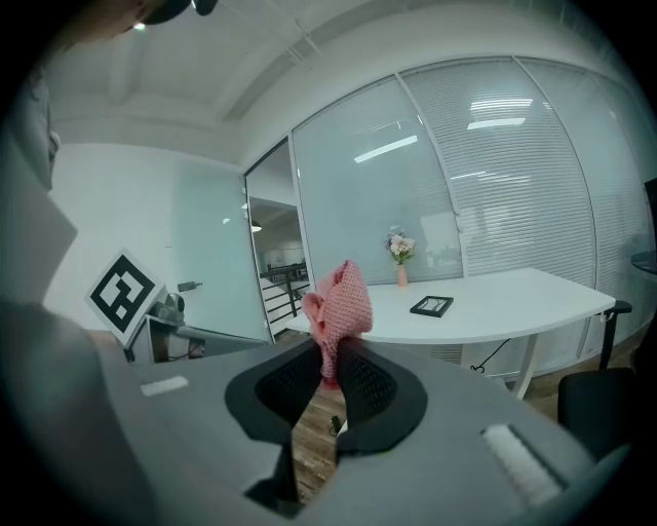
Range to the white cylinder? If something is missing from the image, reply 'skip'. skip
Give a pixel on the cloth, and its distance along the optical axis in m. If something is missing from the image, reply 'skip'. x=339, y=307, 0.101 m
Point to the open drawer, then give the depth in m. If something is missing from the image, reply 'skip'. skip
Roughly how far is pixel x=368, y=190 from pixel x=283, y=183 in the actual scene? Looks like 1.130 m.
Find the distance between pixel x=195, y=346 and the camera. I'd estimate 0.101 m.
